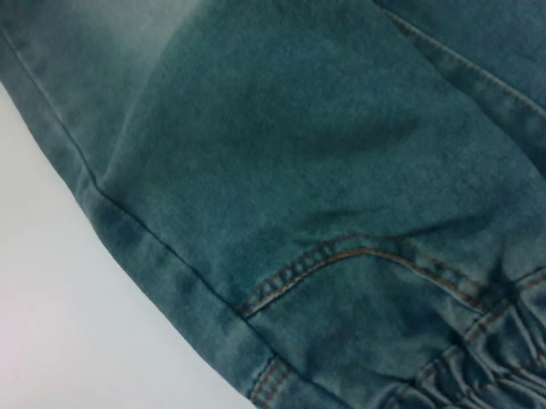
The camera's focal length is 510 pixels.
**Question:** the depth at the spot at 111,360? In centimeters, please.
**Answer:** It's 25.2 cm away.

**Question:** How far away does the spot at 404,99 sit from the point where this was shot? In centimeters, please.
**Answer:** Somewhere near 22.5 cm.

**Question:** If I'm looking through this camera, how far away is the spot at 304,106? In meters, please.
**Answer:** 0.242 m from the camera.

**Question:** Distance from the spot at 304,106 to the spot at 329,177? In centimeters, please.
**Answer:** About 3.8 cm.

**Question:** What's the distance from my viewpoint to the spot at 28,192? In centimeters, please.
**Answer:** I'd estimate 29.7 cm.

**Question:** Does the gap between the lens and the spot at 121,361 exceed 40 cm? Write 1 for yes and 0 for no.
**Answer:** 0

